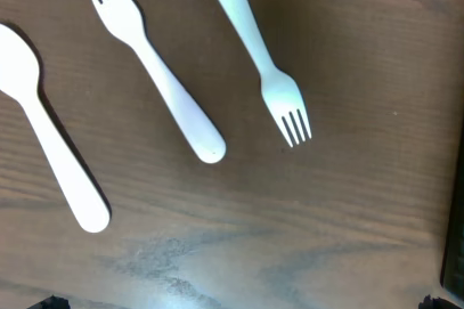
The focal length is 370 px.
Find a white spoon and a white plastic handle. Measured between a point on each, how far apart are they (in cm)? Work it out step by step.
White spoon: pixel (9, 59), depth ~ 26.2 cm
White plastic handle: pixel (83, 197), depth ~ 26.6 cm
Difference across the image ~ 11.2 cm
Depth difference = 26.6 - 26.2 = 0.4 cm
Straight-line distance = sqrt(difference across the image**2 + depth difference**2) = sqrt(11.2**2 + 0.4**2) = 11.2 cm
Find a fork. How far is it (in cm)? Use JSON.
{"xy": [119, 11], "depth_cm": 26.5}
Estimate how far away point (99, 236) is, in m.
0.268
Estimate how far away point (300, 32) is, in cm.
27.6
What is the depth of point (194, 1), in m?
0.272
